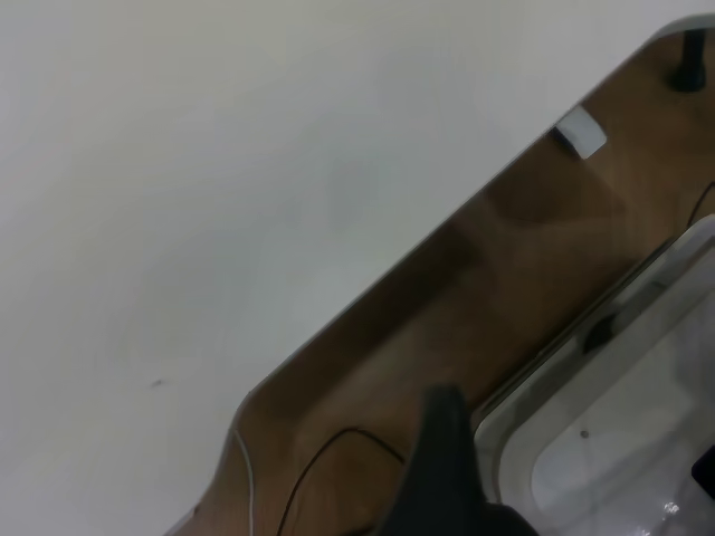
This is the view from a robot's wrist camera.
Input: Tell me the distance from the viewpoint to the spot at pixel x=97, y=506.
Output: About 0.330 metres.
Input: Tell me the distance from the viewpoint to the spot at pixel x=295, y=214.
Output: About 0.359 metres.
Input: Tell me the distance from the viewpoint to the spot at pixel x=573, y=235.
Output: About 1.137 metres.
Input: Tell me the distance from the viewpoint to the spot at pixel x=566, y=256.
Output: About 1.130 metres.
